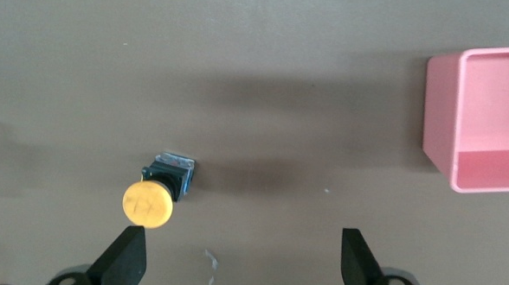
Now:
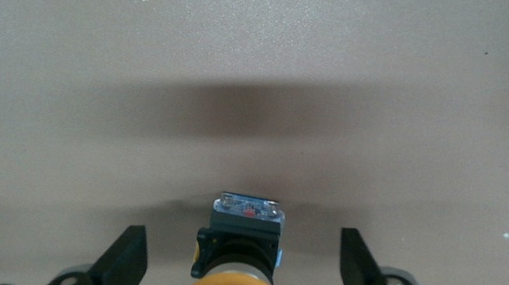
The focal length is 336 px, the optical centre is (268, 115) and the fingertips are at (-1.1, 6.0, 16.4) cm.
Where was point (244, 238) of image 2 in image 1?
[165, 174]
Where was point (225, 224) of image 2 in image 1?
[158, 167]
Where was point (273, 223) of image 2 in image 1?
[185, 169]
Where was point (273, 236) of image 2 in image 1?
[181, 175]
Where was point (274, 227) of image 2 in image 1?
[184, 171]
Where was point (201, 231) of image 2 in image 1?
[144, 168]
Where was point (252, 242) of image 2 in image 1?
[168, 175]
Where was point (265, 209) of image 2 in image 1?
[183, 162]
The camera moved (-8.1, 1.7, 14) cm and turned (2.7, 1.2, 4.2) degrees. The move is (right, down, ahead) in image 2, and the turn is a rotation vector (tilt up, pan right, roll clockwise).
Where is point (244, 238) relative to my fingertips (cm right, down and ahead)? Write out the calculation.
In image 1: (165, 174)
Lens distortion: small
Without the rotation = (165, 174) rotated by (-2.7, -1.2, -4.2) degrees = (161, 199)
Disparity in x = 161 − 244 = -83 px
Pixels from centre = 161 − 268 = -107 px
Depth = (focal length × move right − pixels from centre × move ahead) ÷ disparity = (336 × (-8.1) − (-107) × 14) ÷ (-83) = (-2721.6 − (-1498)) ÷ (-83) = -1223.6 ÷ (-83) = 14.7 cm
Right of the camera = (x − centre x) × depth ÷ focal length = (244 − 268) × 14.7 ÷ 336 = -1.0 cm
Down from the camera = (y − centre y) × depth ÷ focal length = (238 − 115) × 14.7 ÷ 336 = 5.4 cm
From the fingertips = (right, down, depth) − fingertips = (-1.0, 5.4, 14.7) − (-1.1, 6.0, 16.4) = (0.1, -0.6, -1.7) cm
Is that point where the fingertips would close? yes
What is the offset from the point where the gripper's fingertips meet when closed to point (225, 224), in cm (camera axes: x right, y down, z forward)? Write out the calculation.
In image 1: (158, 167)
Lens distortion: small
Without the rotation = (158, 167) rotated by (-2.7, -1.2, -4.2) degrees = (154, 192)
Disparity in x = 154 − 225 = -71 px
Pixels from centre = 154 − 268 = -114 px
Depth = (focal length × move right − pixels from centre × move ahead) ÷ disparity = (336 × (-8.1) − (-114) × 14) ÷ (-71) = (-2721.6 − (-1596)) ÷ (-71) = -1125.6 ÷ (-71) = 15.9 cm
Right of the camera = (x − centre x) × depth ÷ focal length = (225 − 268) × 15.9 ÷ 336 = -2.0 cm
Down from the camera = (y − centre y) × depth ÷ focal length = (224 − 115) × 15.9 ÷ 336 = 5.2 cm
From the fingertips = (right, down, depth) − fingertips = (-2.0, 5.2, 15.9) − (-1.1, 6.0, 16.4) = (-0.9, -0.8, -0.5) cm
Is that point where the fingertips would close? yes
